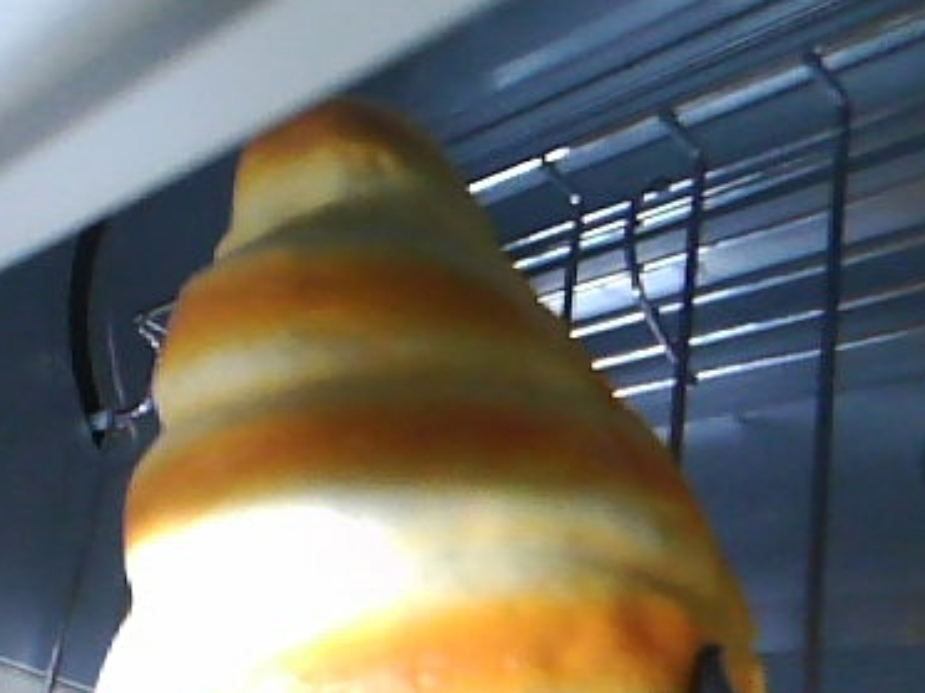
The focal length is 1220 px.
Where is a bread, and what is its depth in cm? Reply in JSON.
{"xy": [433, 587], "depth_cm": 9.9}
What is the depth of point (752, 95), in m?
0.25
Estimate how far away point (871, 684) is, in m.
0.19
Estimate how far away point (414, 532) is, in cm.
9.9
